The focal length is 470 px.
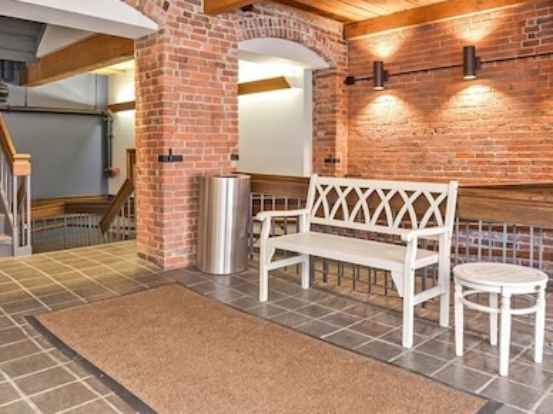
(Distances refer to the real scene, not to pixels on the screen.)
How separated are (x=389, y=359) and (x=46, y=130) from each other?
991cm

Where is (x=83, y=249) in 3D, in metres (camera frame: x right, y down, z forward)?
(-2.14, 0.46, 5.46)

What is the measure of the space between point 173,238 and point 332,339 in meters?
2.26

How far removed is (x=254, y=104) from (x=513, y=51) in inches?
167

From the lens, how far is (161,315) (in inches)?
135

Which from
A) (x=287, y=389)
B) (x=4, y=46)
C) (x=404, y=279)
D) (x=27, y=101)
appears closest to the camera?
(x=287, y=389)

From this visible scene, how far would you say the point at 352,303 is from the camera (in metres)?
3.64

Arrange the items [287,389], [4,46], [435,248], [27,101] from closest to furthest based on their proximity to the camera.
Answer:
[287,389] → [435,248] → [4,46] → [27,101]

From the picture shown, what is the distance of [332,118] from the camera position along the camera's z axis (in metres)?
6.33

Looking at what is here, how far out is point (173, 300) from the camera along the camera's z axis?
3.74m

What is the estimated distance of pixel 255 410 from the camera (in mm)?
2206

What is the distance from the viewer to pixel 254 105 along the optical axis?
25.8ft

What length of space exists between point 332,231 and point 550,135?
240 cm

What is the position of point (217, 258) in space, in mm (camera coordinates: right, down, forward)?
(-546, 470, 4529)

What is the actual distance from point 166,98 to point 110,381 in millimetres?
2794

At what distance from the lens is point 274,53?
5.69 m

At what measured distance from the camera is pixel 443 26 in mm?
5293

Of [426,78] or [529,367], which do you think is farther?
[426,78]

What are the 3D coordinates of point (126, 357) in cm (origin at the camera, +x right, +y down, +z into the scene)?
(-83, 83, 276)

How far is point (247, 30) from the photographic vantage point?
5.12 metres

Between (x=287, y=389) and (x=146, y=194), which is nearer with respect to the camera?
(x=287, y=389)

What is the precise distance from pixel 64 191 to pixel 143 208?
6723 millimetres
